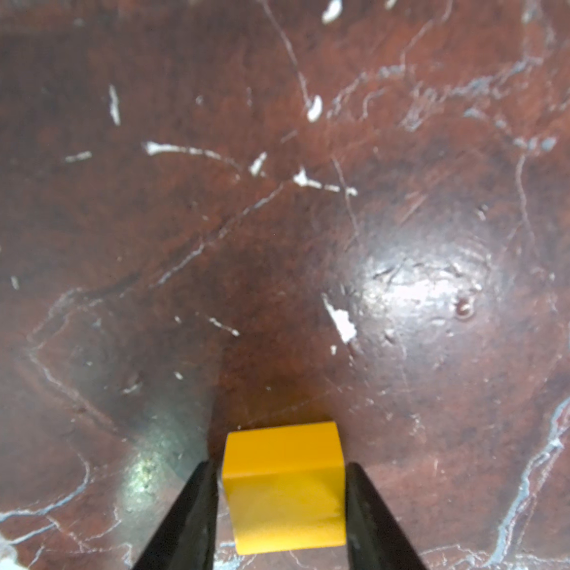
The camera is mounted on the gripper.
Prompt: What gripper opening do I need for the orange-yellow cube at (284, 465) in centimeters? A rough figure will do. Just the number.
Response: 3

